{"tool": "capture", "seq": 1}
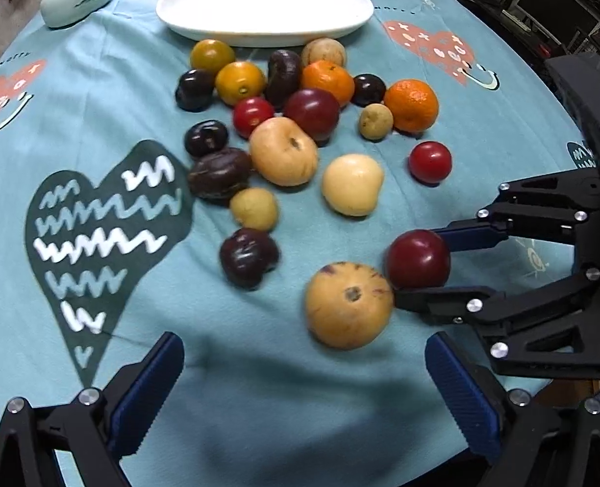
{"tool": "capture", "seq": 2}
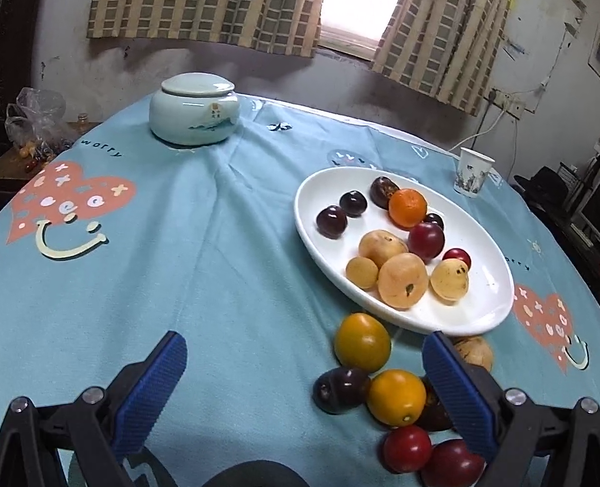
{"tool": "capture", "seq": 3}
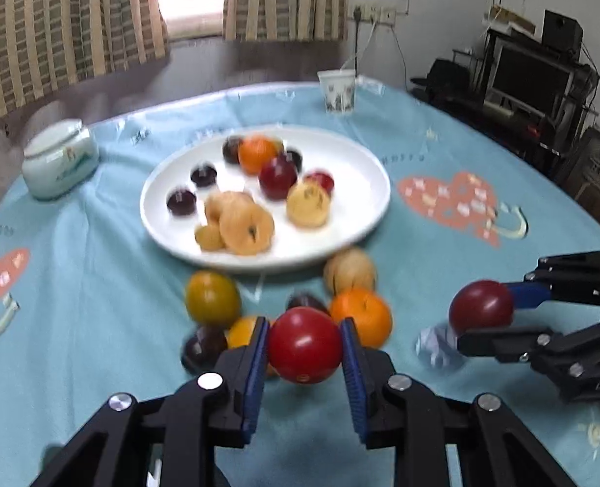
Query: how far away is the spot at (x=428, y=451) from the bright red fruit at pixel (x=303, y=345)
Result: The straight-line distance between the bright red fruit at pixel (x=303, y=345) and the spot at (x=428, y=451) is 62 mm.
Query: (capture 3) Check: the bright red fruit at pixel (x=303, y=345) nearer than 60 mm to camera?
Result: No.
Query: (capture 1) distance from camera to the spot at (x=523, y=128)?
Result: In camera coordinates, the spot at (x=523, y=128) has a depth of 273 mm.
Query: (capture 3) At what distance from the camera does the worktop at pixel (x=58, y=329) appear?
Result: The worktop at pixel (x=58, y=329) sits 184 mm from the camera.
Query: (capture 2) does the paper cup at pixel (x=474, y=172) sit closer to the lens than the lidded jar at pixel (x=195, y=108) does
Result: No.
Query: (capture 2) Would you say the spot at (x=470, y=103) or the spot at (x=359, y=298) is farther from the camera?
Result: Between the spot at (x=359, y=298) and the spot at (x=470, y=103), the one that lies farther from the camera is the spot at (x=470, y=103).
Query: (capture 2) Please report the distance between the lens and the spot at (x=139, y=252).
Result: The distance between the lens and the spot at (x=139, y=252) is 220 mm.
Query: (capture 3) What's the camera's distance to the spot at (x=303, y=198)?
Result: The estimated depth of the spot at (x=303, y=198) from the camera is 256 mm.
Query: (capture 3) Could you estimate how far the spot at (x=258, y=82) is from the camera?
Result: From the lens, the spot at (x=258, y=82) is about 1058 mm away.
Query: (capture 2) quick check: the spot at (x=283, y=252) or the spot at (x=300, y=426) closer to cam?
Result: Of the spot at (x=283, y=252) and the spot at (x=300, y=426), nearest the camera position is the spot at (x=300, y=426).
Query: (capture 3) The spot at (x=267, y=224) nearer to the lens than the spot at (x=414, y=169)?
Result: Yes.
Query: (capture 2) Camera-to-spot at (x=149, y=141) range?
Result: The depth at the spot at (x=149, y=141) is 366 mm.
